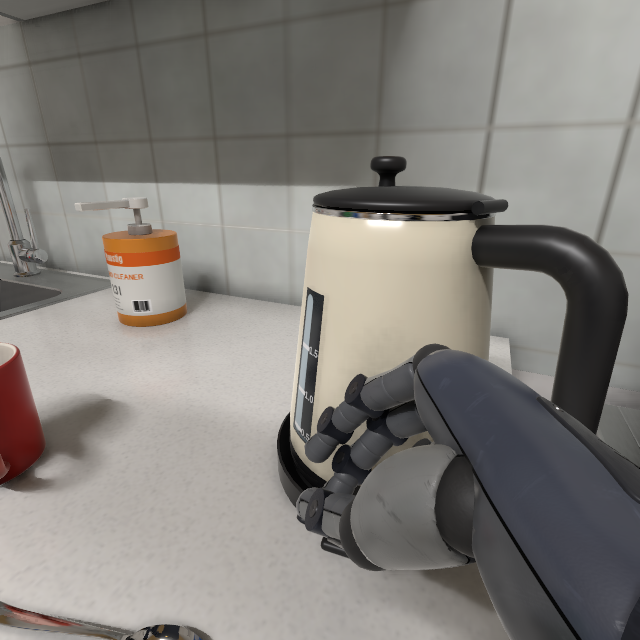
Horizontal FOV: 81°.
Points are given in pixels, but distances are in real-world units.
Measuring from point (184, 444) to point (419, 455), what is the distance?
0.297m

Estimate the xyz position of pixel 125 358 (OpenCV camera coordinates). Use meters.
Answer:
(-0.260, 0.051, 0.499)

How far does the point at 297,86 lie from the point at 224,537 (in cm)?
59.6

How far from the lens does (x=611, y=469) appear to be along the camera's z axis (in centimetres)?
7.4

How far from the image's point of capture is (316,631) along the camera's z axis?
0.202 m

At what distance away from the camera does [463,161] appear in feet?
1.689

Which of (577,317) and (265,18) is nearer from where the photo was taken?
(577,317)

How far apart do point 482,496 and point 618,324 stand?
0.466 ft

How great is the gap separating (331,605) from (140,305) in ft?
1.662

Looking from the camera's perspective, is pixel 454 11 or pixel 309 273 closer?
pixel 309 273

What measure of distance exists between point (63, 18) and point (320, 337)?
0.879m

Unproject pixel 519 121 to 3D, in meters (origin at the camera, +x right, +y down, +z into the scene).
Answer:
(0.254, -0.253, 0.475)

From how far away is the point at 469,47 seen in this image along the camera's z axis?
0.471 metres

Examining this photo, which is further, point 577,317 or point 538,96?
point 538,96

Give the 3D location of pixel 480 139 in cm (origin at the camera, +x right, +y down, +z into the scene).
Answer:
(21.4, -24.1, 49.8)

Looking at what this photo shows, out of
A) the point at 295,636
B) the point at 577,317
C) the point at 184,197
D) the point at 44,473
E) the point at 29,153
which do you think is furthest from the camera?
the point at 29,153

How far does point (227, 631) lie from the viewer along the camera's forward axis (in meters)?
0.202

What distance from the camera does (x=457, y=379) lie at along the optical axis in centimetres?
11.1

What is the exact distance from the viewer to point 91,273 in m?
0.909

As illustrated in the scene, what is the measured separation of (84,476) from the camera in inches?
11.99

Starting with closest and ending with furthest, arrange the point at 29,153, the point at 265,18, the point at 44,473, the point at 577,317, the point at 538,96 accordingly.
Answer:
the point at 577,317 < the point at 44,473 < the point at 538,96 < the point at 265,18 < the point at 29,153

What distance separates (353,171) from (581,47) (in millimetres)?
302

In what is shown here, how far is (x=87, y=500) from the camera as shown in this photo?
0.282m
